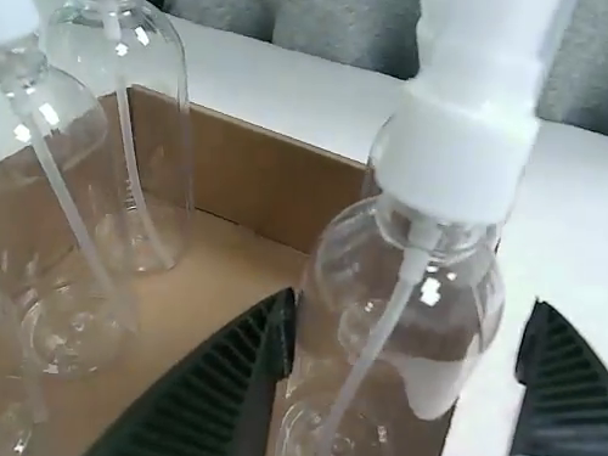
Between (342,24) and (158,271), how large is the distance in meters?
0.237

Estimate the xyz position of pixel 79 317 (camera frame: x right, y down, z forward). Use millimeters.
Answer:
(-89, 36, 225)

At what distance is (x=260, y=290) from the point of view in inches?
10.25

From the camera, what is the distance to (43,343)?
0.710 ft

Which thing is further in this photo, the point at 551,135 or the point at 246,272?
the point at 551,135

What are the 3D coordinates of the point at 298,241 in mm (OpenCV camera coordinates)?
(-3, 7, 277)

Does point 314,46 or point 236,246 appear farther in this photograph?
point 314,46

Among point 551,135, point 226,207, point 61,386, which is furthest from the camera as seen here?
point 551,135

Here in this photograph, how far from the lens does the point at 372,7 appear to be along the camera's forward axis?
0.383 meters

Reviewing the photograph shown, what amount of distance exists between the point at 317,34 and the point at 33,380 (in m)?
0.307

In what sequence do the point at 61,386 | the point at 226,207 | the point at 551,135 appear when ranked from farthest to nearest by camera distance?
the point at 551,135 → the point at 226,207 → the point at 61,386

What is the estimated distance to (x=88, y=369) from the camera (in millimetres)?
216

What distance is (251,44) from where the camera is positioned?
0.453 m

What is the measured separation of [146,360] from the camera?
22.5 cm

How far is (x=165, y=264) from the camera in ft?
0.850

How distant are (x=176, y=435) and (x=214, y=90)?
345 millimetres

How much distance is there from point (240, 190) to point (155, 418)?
189 mm

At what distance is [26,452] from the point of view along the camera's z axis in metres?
0.189

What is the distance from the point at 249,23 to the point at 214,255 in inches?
9.64

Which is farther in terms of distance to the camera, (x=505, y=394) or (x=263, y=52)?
(x=263, y=52)

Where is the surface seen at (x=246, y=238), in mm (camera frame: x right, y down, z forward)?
(-29, 6, 283)

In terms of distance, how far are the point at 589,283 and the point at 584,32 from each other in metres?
0.164

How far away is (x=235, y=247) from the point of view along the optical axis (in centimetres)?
27.8
